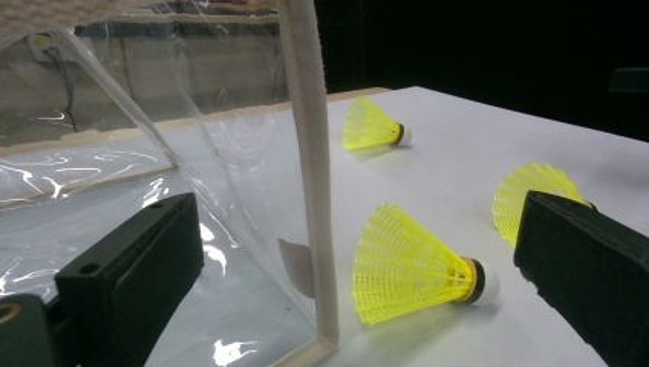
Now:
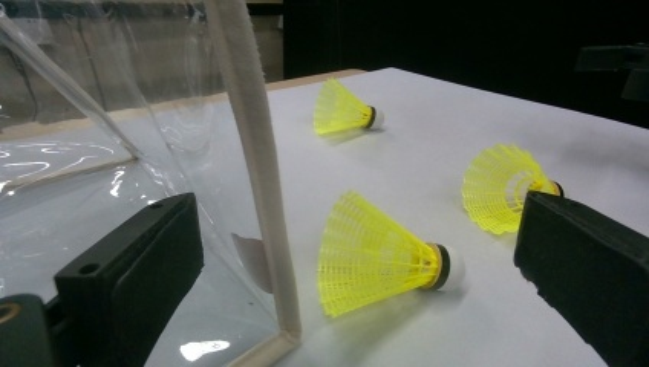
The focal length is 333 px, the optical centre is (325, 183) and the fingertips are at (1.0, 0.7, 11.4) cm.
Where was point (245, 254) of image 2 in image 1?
[290, 259]
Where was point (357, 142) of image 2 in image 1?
[386, 158]
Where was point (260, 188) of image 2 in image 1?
[312, 196]
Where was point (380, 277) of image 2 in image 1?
[415, 289]
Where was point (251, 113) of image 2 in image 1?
[312, 125]
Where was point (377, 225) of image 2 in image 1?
[412, 237]
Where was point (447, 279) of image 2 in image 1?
[481, 294]
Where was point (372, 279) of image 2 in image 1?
[407, 290]
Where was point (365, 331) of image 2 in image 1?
[400, 340]
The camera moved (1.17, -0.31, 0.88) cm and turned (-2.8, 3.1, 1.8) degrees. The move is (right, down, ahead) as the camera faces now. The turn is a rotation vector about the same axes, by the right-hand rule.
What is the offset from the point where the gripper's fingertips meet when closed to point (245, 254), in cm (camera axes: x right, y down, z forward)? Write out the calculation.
Same point in image 1: (290, 259)
Lens distortion: small
Corrected for the turn = (290, 259) rotated by (2.8, -3.1, -1.8) degrees = (274, 244)
Shift in x = 274 - 245 = 29 px
Pixels from centre = 274 - 325 = -51 px
Depth = (focal length * move right - pixels from centre * move ahead) / shift = (333 * 1.17 - (-51) * 0.88) / 29 = (389.61 - (-44.88)) / 29 = 434.49 / 29 = 15.0 cm
Right of the camera = (x - centre x) * depth / focal length = (245 - 325) * 15.0 / 333 = -3.6 cm
Down from the camera = (y - centre y) * depth / focal length = (254 - 183) * 15.0 / 333 = 3.2 cm
Offset = (right, down, depth) - fingertips = (-3.6, 3.2, 15.0) - (1.0, 0.7, 11.4) = (-4.6, 2.5, 3.6) cm
If I closed now, would that point be between the fingertips? no
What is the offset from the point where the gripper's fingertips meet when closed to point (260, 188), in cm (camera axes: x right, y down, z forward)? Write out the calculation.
Same point in image 1: (312, 196)
Lens distortion: small
Corrected for the turn = (312, 196) rotated by (2.8, -3.1, -1.8) degrees = (294, 180)
Shift in x = 294 - 260 = 34 px
Pixels from centre = 294 - 325 = -31 px
Depth = (focal length * move right - pixels from centre * move ahead) / shift = (333 * 1.17 - (-31) * 0.88) / 34 = (389.61 - (-27.28)) / 34 = 416.89 / 34 = 12.3 cm
Right of the camera = (x - centre x) * depth / focal length = (260 - 325) * 12.3 / 333 = -2.4 cm
Down from the camera = (y - centre y) * depth / focal length = (188 - 183) * 12.3 / 333 = 0.2 cm
Offset = (right, down, depth) - fingertips = (-2.4, 0.2, 12.3) - (1.0, 0.7, 11.4) = (-3.4, -0.5, 0.9) cm
If I closed now, would that point be between the fingertips? maybe
